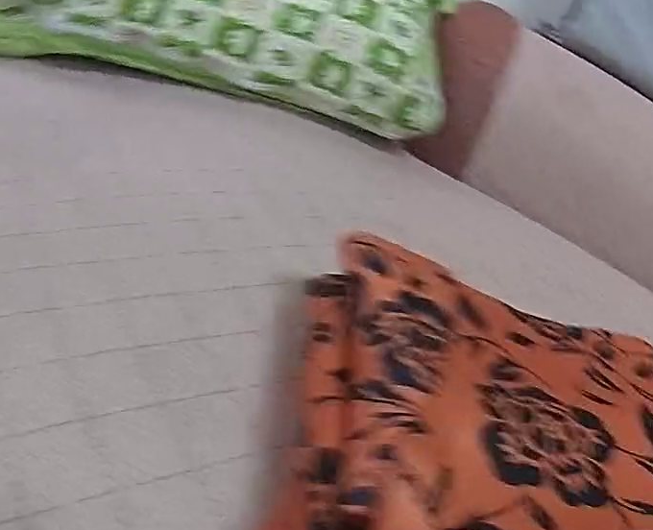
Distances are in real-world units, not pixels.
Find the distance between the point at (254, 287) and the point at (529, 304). 9.1 in.
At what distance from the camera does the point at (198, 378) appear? 9.4 in.
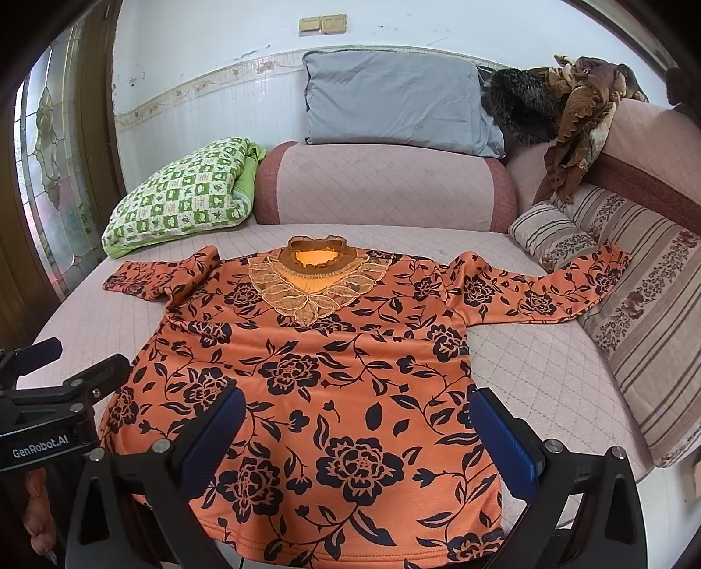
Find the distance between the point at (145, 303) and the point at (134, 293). 2.8 in.
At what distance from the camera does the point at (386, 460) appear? 8.8 in.
